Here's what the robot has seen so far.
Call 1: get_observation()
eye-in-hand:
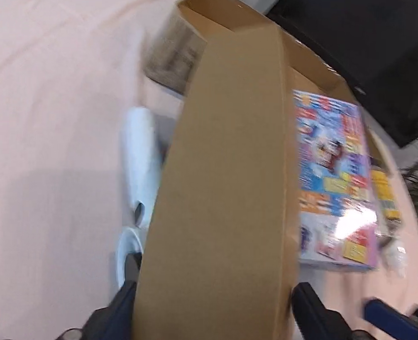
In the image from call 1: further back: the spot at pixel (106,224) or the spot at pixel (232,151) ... spot at pixel (106,224)
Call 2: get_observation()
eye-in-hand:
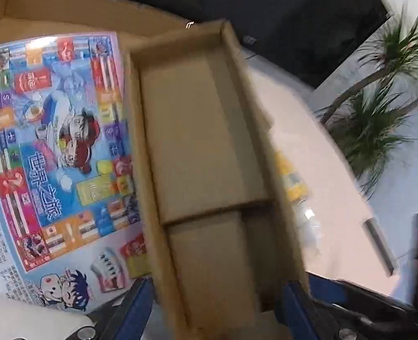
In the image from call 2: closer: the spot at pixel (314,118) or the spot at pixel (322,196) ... spot at pixel (322,196)
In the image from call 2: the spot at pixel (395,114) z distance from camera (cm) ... 113
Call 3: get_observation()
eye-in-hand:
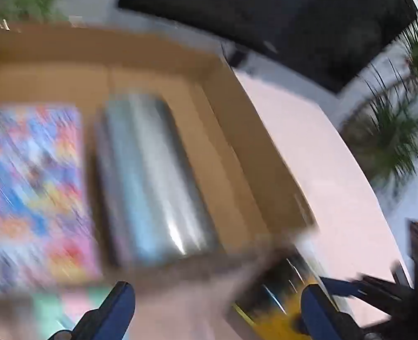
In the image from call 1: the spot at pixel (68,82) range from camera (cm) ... 28
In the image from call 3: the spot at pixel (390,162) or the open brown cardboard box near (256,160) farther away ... spot at pixel (390,162)
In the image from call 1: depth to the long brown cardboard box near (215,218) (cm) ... 11
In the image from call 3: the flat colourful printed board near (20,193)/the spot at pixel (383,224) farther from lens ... spot at pixel (383,224)
